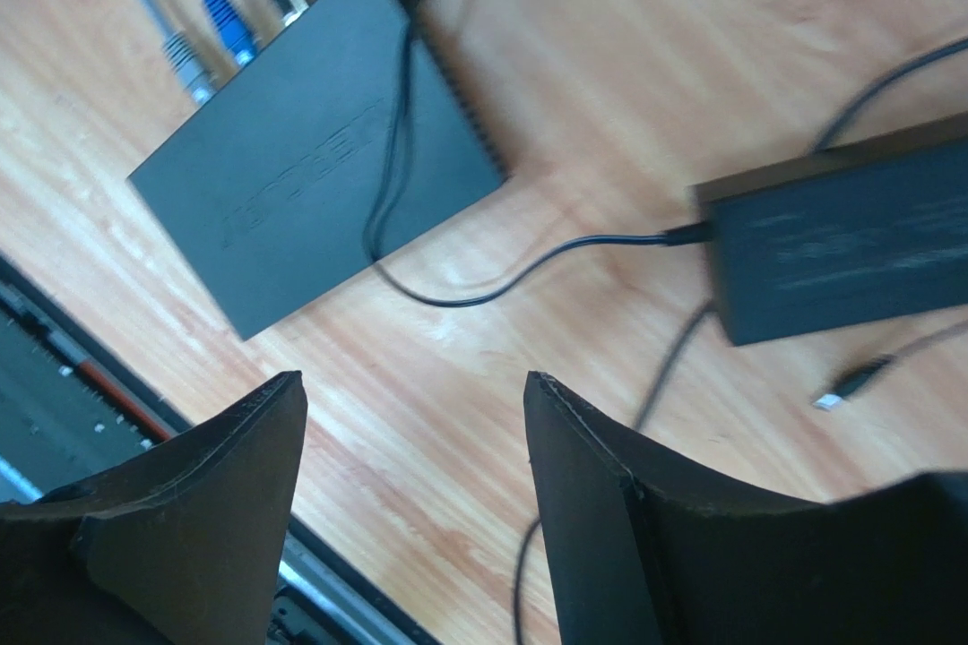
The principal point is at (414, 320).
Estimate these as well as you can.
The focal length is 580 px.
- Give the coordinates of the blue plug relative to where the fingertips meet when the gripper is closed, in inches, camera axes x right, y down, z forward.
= (-3.1, -5.7, 4.1)
